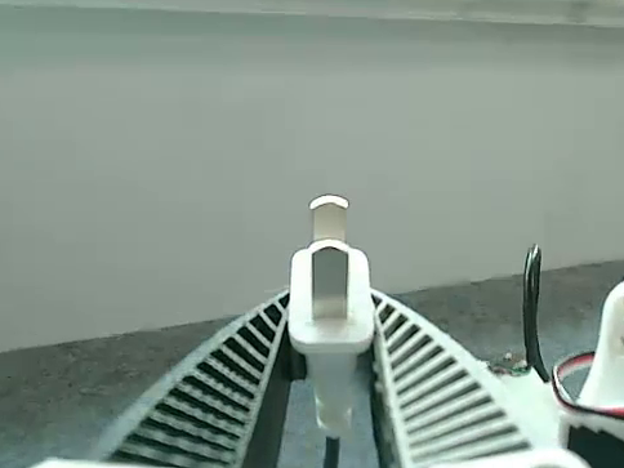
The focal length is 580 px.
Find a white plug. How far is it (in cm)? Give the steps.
Location: (330, 298)
Endpoints: (289, 316), (373, 316)
Size in pixels = 373 - 289 = 84 px
Real size ≈ 1.7 cm
Depth = focal length · real size / size in pixels = 580 · 1.7 / 84 = 11.7 cm
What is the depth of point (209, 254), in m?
0.459
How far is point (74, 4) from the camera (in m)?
0.356
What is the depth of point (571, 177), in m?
0.559
